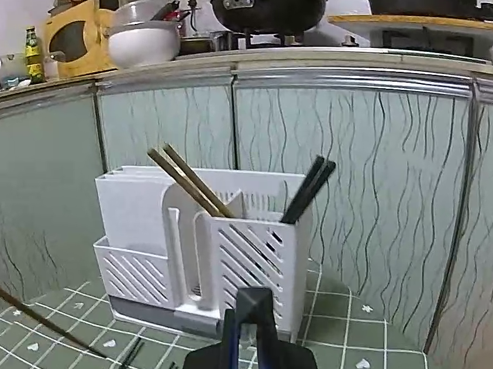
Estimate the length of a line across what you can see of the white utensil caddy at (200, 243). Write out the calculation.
Real span ~ 18.5 cm
Edges: (195, 332), (206, 169)
Span in the image = sqrt((206 - 195)**2 + (332 - 169)**2) = 163 px
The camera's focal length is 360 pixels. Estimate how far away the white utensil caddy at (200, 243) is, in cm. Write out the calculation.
Distance from the camera = focal length * real span / span in the image = 360 * 18.5 / 163 = 40.9 cm
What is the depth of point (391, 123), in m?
0.543
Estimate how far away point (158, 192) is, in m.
0.366
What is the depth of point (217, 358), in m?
0.096
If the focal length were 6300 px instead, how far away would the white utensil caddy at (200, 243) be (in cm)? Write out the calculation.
Distance from the camera = focal length * real span / span in the image = 6300 * 18.5 / 163 = 715.0 cm
